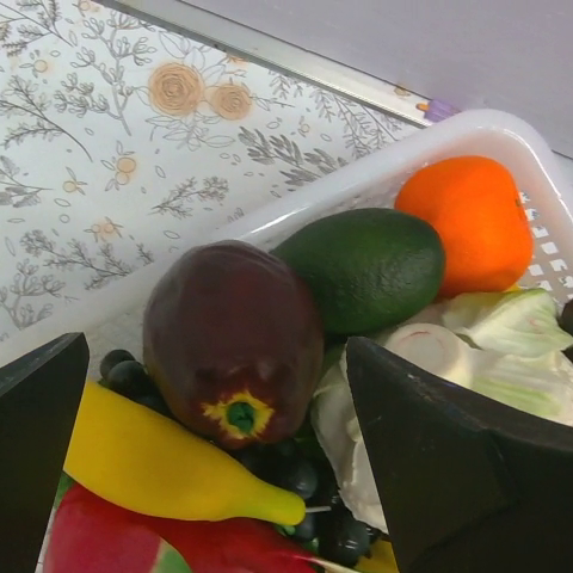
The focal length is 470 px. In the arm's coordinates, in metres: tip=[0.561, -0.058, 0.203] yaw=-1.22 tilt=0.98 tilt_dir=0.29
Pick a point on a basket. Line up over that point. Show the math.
Basket: at (572, 250)
Going straight down, the gripper lands at: (213, 347)
Error right in the picture: about 0.192 m
Error up in the picture: about 0.049 m
Picture right, in the arm's axes = (cos(yaw), sin(yaw)) = (cos(-1.22), sin(-1.22)) = (0.344, -0.939)
Picture up, in the arm's axes = (-sin(yaw), cos(yaw)) = (0.939, 0.344)
Move = error right * picture right + error up * picture up = 0.192 * (0.344, -0.939) + 0.049 * (0.939, 0.344) = (0.112, -0.163) m
New position = tip + move = (0.561, -0.058) + (0.112, -0.163) = (0.673, -0.221) m
Length of the move = sqrt(0.112^2 + (-0.163)^2) = 0.198 m
Lined up before moving (within 0.02 m)? 0.198 >= 0.02, so no
